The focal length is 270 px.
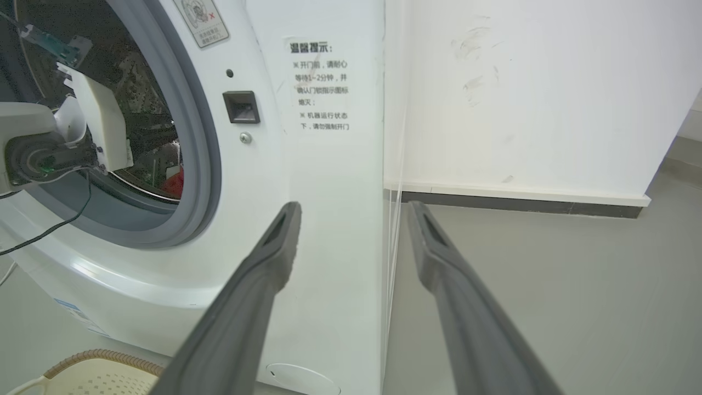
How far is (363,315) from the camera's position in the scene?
26.3 cm

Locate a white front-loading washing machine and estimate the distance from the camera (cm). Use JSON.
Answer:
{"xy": [329, 164], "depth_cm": 17.5}

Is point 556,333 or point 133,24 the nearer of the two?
point 133,24

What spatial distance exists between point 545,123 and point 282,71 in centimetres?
75.4

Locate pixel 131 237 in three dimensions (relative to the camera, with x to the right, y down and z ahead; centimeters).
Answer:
(-25.8, 5.2, 31.3)

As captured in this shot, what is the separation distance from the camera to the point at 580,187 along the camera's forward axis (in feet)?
2.400

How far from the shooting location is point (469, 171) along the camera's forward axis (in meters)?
0.793

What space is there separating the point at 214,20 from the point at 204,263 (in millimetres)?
255

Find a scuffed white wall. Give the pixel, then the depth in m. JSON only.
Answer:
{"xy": [521, 83], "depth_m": 0.641}

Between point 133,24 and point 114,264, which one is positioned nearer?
point 133,24

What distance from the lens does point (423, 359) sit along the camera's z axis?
485 millimetres

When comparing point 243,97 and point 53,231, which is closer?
point 243,97

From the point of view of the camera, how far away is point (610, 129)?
640mm

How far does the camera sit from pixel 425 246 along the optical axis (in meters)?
0.087

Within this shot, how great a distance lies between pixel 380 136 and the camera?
0.158m

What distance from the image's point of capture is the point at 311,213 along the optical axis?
201 mm

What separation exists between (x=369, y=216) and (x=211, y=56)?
0.487ft

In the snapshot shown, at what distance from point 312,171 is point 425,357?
47.0cm

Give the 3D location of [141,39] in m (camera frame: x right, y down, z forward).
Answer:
(-0.137, -0.102, 0.173)
